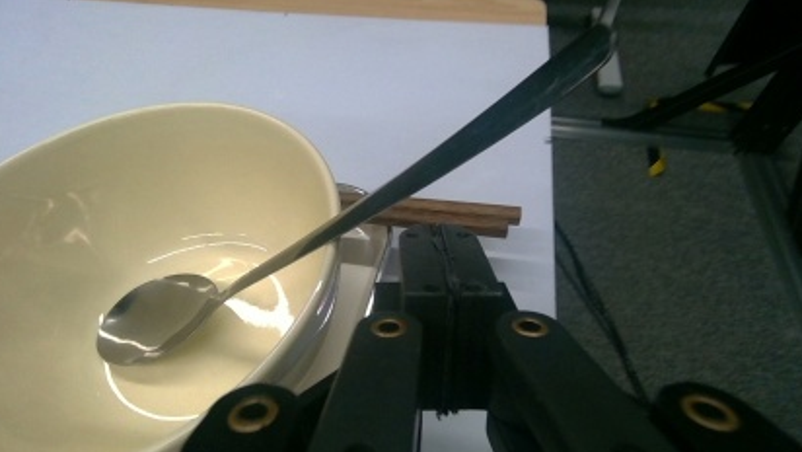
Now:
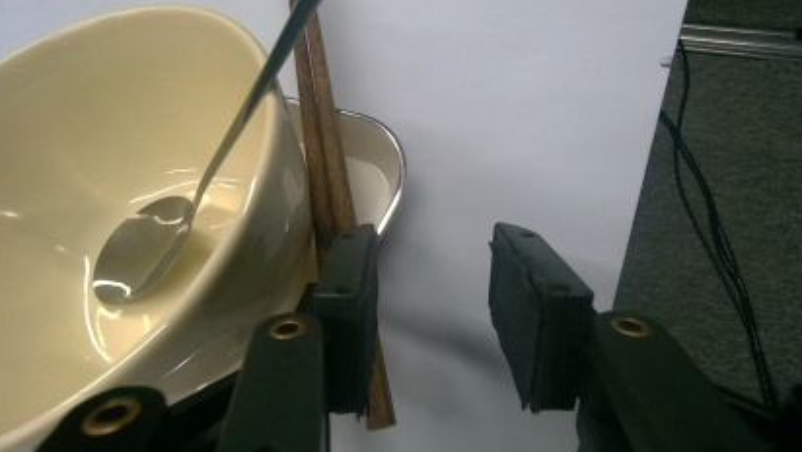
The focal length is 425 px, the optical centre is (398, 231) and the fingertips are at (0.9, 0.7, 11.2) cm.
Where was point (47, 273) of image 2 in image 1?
[50, 328]
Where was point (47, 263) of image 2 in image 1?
[50, 318]
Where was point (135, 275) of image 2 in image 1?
[153, 333]
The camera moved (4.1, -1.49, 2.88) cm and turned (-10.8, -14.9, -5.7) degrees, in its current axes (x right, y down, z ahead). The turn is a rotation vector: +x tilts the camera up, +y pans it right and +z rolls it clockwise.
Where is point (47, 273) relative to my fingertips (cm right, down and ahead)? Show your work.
Same point in image 1: (50, 328)
Lens distortion: small
Without the rotation = (50, 328) rotated by (10.8, 14.9, 5.7) degrees = (206, 214)
Parallax in x = 206 - 47 = 159 px
Pixels from centre = 206 - 398 = -192 px
Depth = (focal length * move right - pixels from centre * move ahead) / parallax = (425 * 4.1 - (-192) * 2.88) / 159 = (1742.5 - (-552.96)) / 159 = 2295.46 / 159 = 14.4 cm
Right of the camera = (x - centre x) * depth / focal length = (47 - 398) * 14.4 / 425 = -11.9 cm
Down from the camera = (y - centre y) * depth / focal length = (273 - 231) * 14.4 / 425 = 1.4 cm
Offset = (right, down, depth) - fingertips = (-11.9, 1.4, 14.4) - (0.9, 0.7, 11.2) = (-12.8, 0.7, 3.2) cm
Would the fingertips close on that exact spot? no
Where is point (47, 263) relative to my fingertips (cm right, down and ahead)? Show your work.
Same point in image 1: (50, 318)
Lens distortion: small
Without the rotation = (50, 318) rotated by (10.8, 14.9, 5.7) degrees = (206, 205)
Parallax in x = 206 - 47 = 159 px
Pixels from centre = 206 - 398 = -192 px
Depth = (focal length * move right - pixels from centre * move ahead) / parallax = (425 * 4.1 - (-192) * 2.88) / 159 = (1742.5 - (-552.96)) / 159 = 2295.46 / 159 = 14.4 cm
Right of the camera = (x - centre x) * depth / focal length = (47 - 398) * 14.4 / 425 = -11.9 cm
Down from the camera = (y - centre y) * depth / focal length = (263 - 231) * 14.4 / 425 = 1.1 cm
Offset = (right, down, depth) - fingertips = (-11.9, 1.1, 14.4) - (0.9, 0.7, 11.2) = (-12.8, 0.4, 3.2) cm
Would the fingertips close on that exact spot? no
